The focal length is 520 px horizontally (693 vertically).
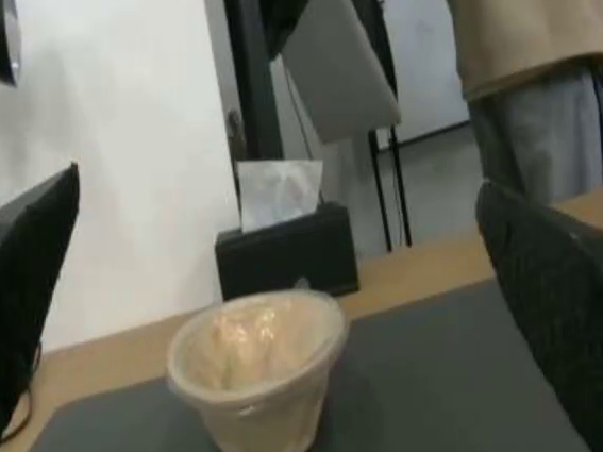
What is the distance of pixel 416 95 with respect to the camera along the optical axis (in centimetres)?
301.8

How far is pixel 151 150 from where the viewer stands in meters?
0.928

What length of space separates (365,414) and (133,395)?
0.289 meters

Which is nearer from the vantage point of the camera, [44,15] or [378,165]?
[44,15]

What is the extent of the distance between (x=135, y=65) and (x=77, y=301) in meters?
0.353

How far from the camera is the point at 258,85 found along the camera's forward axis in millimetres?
1073

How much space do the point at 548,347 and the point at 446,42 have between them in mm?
3076

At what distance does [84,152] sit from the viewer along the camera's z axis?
91.7 centimetres

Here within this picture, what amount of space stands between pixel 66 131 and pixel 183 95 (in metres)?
0.226

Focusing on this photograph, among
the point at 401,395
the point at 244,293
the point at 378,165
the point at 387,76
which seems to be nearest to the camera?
the point at 401,395

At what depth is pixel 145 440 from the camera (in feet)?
1.627

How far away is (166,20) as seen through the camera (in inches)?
35.83

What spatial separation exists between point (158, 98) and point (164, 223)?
0.570 ft

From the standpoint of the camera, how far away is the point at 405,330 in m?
0.603

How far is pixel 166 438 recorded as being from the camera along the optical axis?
0.493 metres

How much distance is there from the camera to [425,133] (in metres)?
3.038

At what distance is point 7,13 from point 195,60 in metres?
0.327

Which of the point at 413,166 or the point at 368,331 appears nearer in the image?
the point at 368,331

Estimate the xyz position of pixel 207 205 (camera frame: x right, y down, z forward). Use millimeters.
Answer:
(-173, -29, 942)

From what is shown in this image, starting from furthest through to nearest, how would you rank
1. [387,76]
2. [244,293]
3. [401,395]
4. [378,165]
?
[378,165] > [387,76] > [244,293] > [401,395]

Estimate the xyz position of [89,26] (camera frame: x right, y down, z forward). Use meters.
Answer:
(-0.387, -0.275, 0.897)

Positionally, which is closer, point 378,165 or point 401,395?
point 401,395

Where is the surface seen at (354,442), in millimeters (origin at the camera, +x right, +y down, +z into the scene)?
(42, 131, 434)
